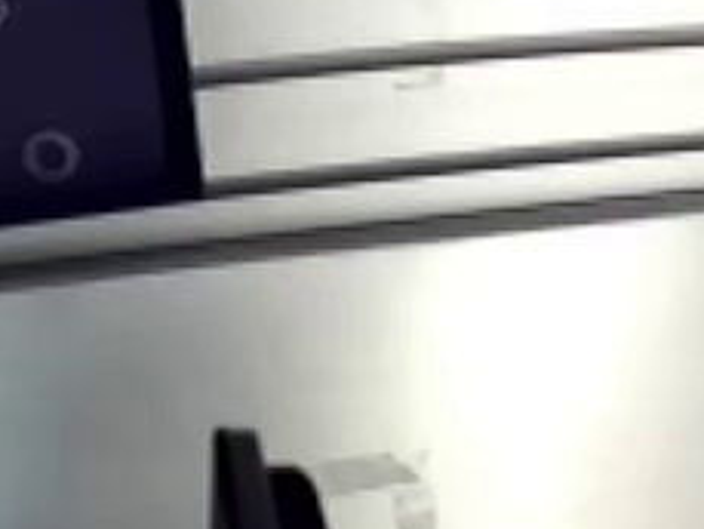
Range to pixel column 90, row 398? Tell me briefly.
About 52.2 centimetres from the camera.
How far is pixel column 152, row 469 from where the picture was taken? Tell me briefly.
Roughly 54.1 centimetres.
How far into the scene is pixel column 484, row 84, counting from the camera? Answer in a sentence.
I'd say 50.9 centimetres.
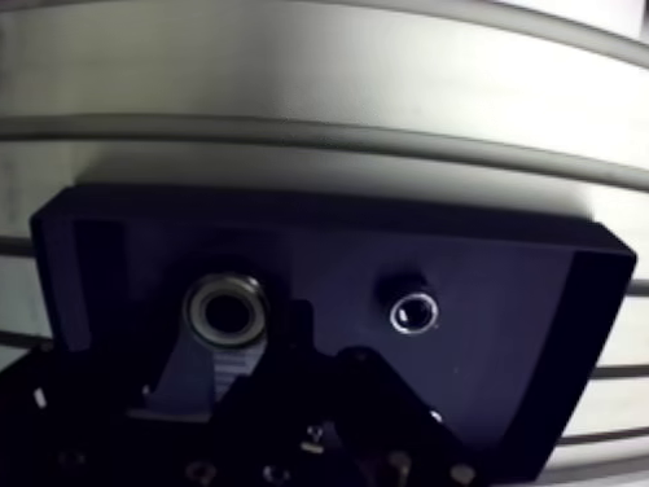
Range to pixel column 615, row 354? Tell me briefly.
About 21.2 centimetres from the camera.
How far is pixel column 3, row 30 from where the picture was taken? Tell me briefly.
Roughly 14.0 centimetres.
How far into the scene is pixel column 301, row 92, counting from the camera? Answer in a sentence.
I'd say 15.8 centimetres.
